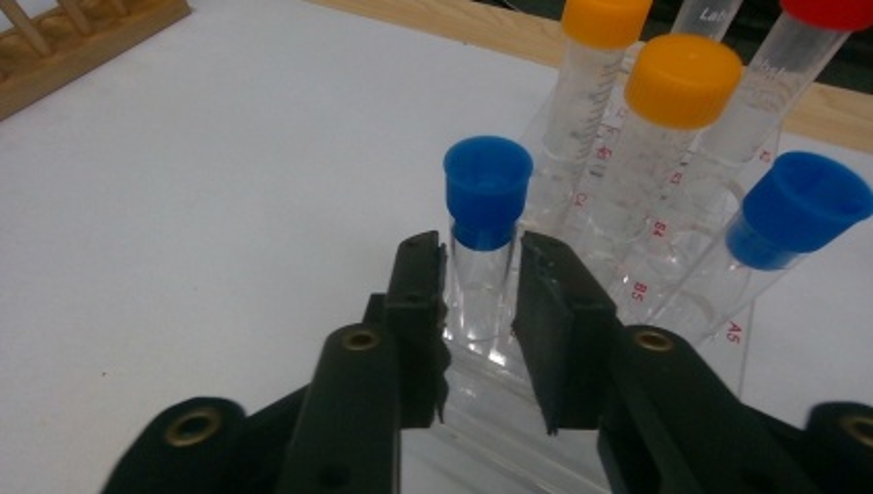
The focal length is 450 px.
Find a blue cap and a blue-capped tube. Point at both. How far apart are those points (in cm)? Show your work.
Blue cap: at (486, 163), depth ≈ 6.9 cm
Blue-capped tube: at (808, 200), depth ≈ 7.7 cm
Offset in the image plane ≈ 5.7 cm
Depth offset = 7.7 - 6.9 = 0.8 cm
Straight-line distance = √(offset in the image plane² + depth offset²) = √(5.7² + 0.8²) = 5.8 cm
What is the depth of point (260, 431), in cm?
6.1
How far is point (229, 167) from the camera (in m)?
0.251
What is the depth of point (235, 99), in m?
0.288
